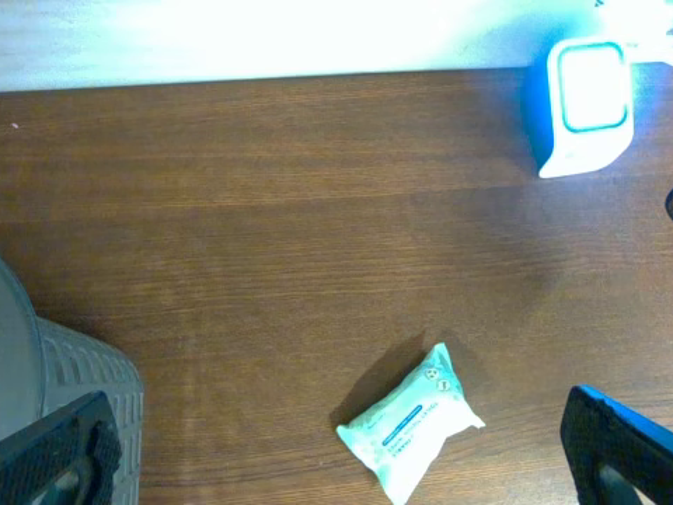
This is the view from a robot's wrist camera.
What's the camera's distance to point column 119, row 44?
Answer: about 45.0cm
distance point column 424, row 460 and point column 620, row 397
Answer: about 22.1cm
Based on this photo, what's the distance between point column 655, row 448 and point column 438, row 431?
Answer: about 37.3cm
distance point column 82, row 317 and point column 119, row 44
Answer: about 27.3cm
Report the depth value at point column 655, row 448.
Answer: about 6.9cm
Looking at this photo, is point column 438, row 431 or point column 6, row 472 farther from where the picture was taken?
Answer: point column 438, row 431
